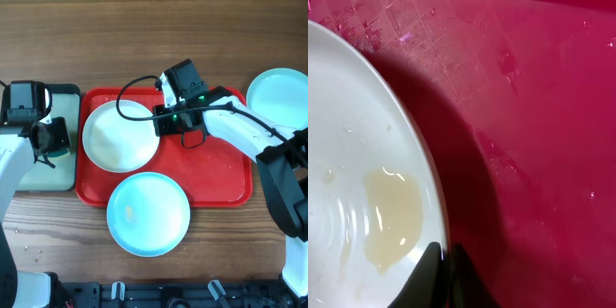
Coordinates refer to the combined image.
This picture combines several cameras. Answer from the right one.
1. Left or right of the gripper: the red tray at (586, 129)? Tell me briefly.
I'm going with right.
